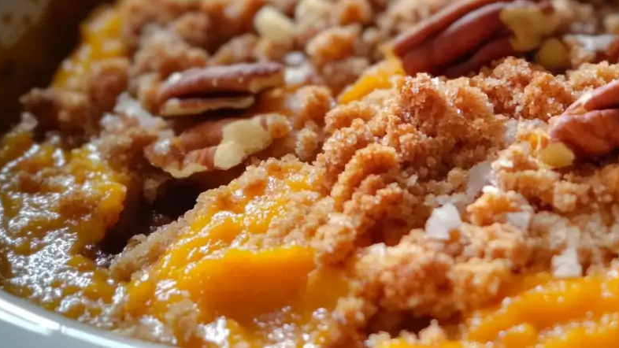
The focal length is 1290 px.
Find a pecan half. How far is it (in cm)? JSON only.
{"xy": [477, 31], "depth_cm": 21.8}
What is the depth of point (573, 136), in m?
0.193
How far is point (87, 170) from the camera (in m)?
0.215
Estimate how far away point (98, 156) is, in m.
0.218
